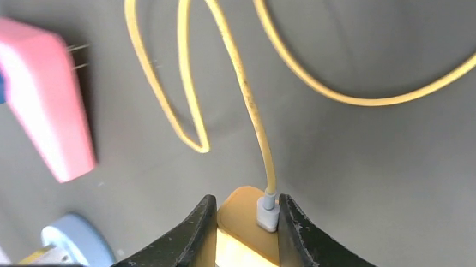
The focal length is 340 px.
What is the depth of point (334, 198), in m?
0.18
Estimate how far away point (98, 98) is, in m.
0.27
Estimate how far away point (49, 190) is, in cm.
41.4
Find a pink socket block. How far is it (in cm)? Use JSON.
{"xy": [30, 56], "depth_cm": 20.9}
